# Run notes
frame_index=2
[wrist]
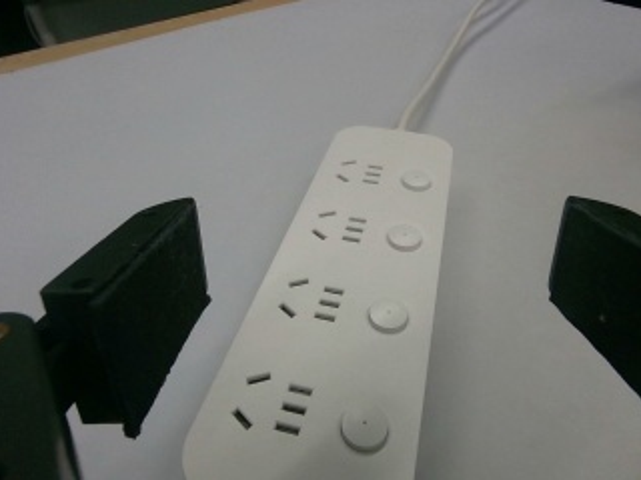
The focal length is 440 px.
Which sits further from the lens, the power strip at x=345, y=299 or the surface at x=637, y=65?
surface at x=637, y=65
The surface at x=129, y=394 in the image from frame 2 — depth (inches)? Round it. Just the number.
3
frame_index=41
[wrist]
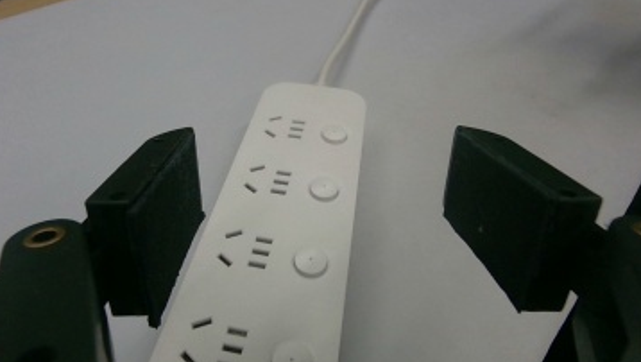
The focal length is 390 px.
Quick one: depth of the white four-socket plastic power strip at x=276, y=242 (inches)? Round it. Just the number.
7
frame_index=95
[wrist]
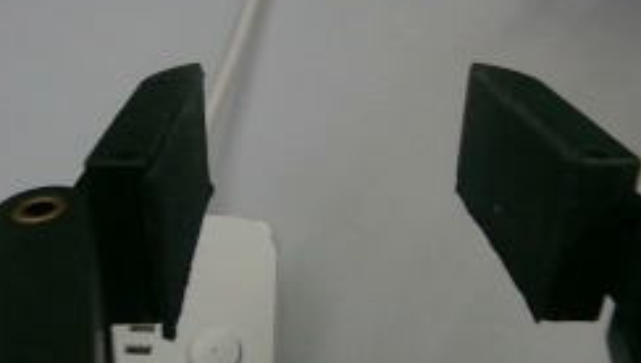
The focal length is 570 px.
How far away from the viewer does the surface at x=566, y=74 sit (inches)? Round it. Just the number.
11
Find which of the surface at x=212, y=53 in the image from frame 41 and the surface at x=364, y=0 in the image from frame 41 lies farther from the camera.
surface at x=364, y=0 in the image from frame 41
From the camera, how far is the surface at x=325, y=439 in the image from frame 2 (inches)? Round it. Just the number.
5
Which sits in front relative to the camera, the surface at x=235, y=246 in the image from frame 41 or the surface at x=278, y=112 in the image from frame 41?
surface at x=235, y=246 in the image from frame 41
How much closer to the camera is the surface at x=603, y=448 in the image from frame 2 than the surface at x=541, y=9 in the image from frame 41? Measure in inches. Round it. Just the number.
11
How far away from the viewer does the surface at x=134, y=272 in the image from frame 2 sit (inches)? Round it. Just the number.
3
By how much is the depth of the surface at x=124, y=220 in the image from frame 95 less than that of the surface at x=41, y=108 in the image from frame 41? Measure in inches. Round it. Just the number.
8
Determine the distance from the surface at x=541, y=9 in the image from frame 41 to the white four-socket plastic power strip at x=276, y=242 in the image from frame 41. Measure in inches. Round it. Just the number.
16
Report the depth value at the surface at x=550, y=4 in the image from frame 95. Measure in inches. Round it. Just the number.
13
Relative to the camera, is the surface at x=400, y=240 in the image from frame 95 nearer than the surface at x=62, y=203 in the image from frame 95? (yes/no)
no
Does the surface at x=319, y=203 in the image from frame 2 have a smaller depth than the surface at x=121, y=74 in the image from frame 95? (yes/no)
yes
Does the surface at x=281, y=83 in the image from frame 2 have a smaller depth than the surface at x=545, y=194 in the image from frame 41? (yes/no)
no
